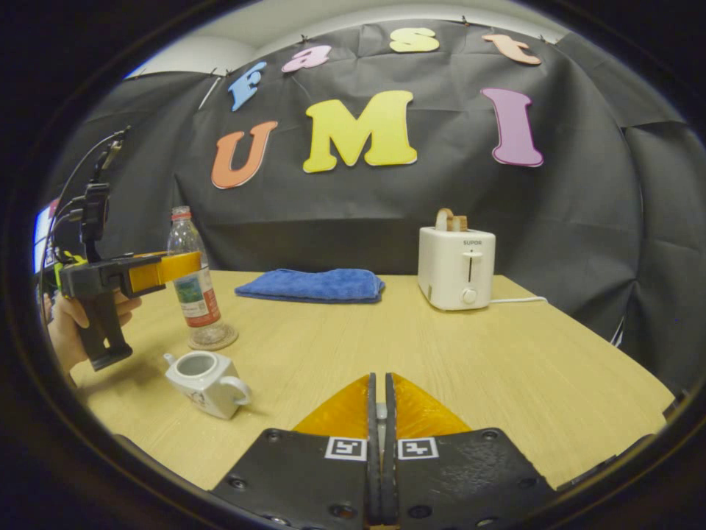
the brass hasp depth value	Not found.
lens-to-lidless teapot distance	15 cm.
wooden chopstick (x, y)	Wooden chopstick not found.
